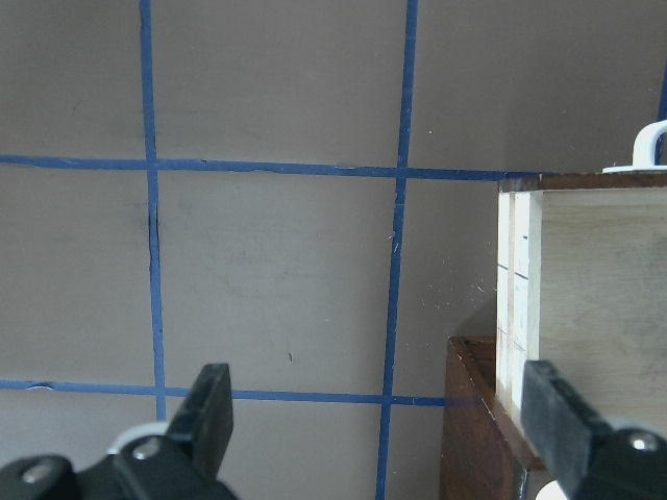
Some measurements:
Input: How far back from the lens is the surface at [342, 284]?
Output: 0.487 m
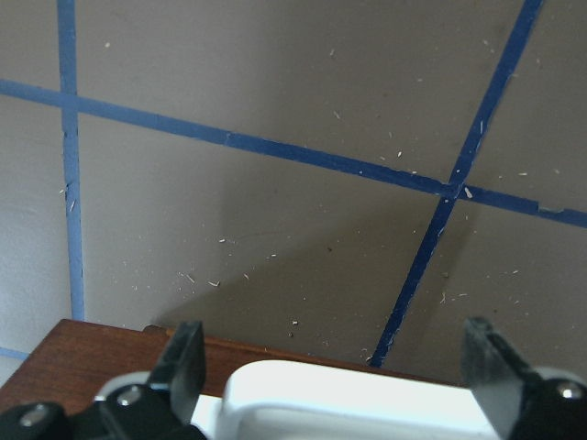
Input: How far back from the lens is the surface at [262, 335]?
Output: 0.332 m
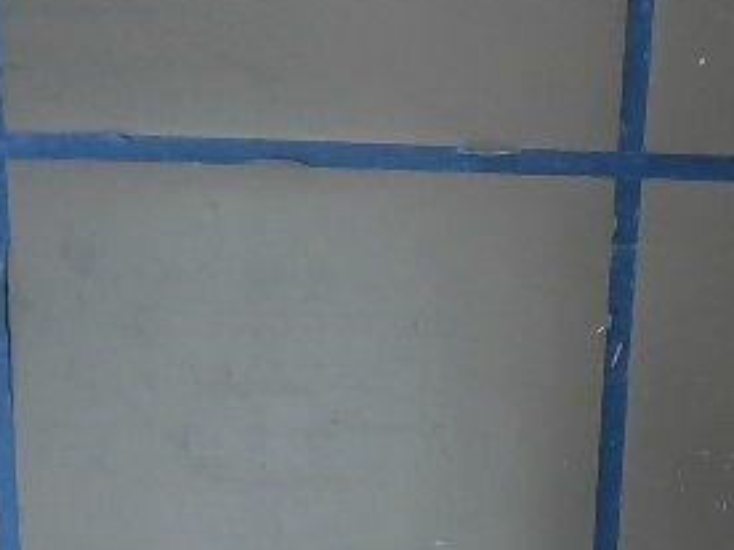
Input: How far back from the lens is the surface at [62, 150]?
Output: 0.481 m
